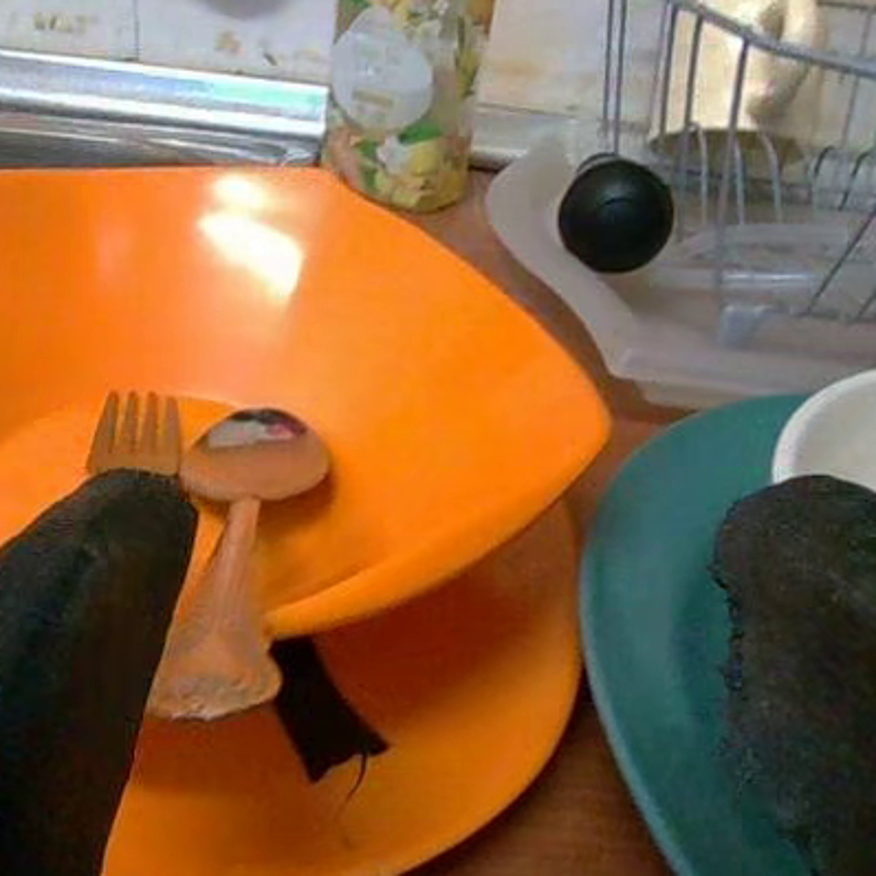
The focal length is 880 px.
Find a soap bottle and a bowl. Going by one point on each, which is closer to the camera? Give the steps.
Soap bottle: at (417, 1), depth ≈ 42.9 cm
Bowl: at (450, 425), depth ≈ 22.3 cm
Compare the depths: 22.3 < 42.9
Closer to the camera: bowl
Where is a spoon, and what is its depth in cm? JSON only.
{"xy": [260, 454], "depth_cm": 23.7}
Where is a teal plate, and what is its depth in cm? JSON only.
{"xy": [650, 601], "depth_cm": 19.4}
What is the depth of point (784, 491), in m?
0.092
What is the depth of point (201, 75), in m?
0.580
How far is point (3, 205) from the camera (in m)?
0.255
